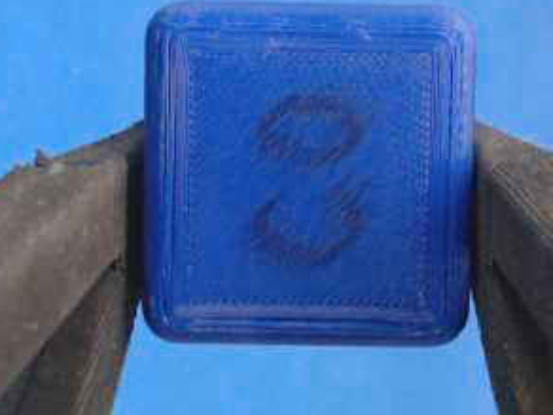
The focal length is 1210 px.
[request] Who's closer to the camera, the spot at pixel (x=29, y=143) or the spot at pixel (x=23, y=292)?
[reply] The spot at pixel (x=23, y=292).
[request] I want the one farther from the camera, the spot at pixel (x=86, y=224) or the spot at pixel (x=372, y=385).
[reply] The spot at pixel (x=372, y=385).
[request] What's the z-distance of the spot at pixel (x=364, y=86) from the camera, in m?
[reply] About 0.134 m.
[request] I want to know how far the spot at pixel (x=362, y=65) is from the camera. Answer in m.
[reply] About 0.134 m.
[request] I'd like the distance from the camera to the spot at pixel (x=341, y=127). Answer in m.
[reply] About 0.135 m.
